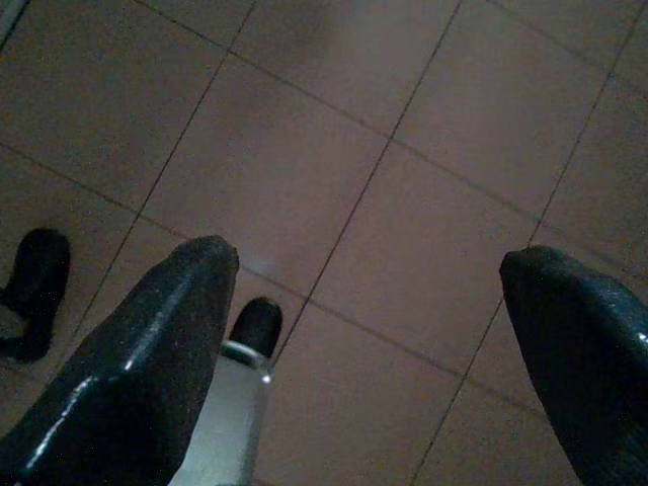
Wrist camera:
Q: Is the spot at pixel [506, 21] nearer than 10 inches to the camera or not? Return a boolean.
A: False
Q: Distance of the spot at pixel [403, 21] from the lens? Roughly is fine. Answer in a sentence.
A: It's 26 inches away.
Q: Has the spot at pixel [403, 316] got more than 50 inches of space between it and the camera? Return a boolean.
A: False
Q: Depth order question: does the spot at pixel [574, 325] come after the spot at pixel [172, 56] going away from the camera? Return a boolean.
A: False
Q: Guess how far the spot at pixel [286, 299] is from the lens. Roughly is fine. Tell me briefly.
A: Depth: 25 inches.
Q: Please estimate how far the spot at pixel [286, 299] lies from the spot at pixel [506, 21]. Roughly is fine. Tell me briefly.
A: Approximately 23 inches.
